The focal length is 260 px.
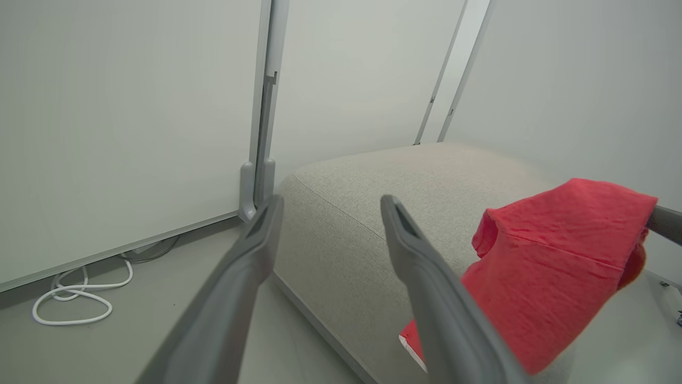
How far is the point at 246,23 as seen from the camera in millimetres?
600

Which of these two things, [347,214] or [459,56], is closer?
[347,214]

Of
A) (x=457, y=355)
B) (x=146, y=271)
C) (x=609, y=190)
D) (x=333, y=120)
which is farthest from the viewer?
(x=333, y=120)

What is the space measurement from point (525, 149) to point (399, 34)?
0.822 metres

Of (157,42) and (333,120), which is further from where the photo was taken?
(333,120)

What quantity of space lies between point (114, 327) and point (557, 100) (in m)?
1.688

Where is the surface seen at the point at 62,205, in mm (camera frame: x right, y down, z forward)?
(-543, 43, 483)

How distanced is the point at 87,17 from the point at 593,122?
160.8 centimetres

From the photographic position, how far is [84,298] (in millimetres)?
546

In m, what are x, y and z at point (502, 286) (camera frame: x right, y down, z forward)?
(0.143, 0.091, 0.227)

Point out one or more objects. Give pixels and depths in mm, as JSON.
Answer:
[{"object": "held garment", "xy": [554, 266], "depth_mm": 201}]

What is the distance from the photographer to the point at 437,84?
147.1 cm

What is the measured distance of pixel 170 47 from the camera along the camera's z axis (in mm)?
511

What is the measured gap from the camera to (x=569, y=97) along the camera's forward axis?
1086 millimetres

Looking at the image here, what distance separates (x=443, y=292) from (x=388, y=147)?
1360mm

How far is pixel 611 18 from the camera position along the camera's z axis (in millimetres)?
932

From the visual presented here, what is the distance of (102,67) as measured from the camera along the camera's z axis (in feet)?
1.461

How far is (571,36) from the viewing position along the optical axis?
103.5cm
